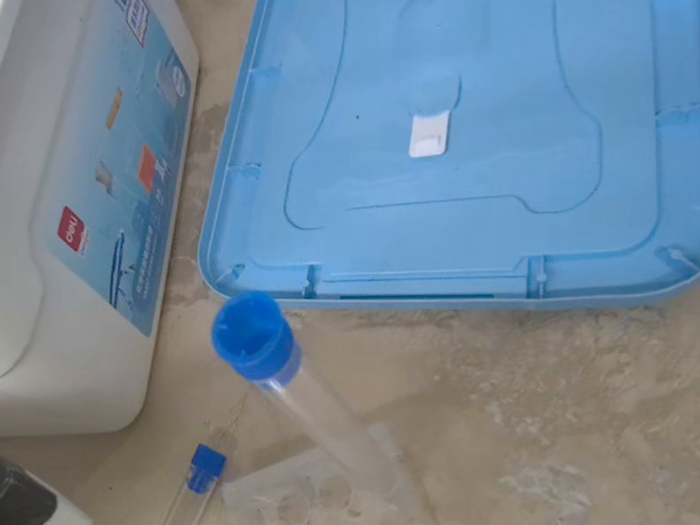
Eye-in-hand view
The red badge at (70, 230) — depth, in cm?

25.6 cm.

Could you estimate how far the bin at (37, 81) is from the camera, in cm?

It's roughly 24.2 cm from the lens.

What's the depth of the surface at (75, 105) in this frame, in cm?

It's roughly 26.9 cm from the lens.

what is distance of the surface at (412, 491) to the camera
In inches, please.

About 10.2 in.

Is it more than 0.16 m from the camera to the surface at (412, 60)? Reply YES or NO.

YES

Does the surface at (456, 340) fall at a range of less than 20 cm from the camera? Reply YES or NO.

NO

